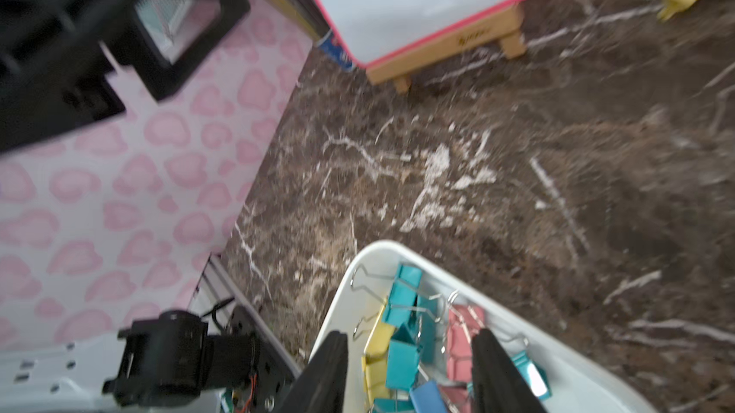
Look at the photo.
How far is the teal clip near (408, 275) laterally from where the fingertips are? Answer: Right: 0.1 inches
The teal clip near (408, 275): how far in front of the fingers, along the direction the hand points? Answer: Approx. 5.8 inches
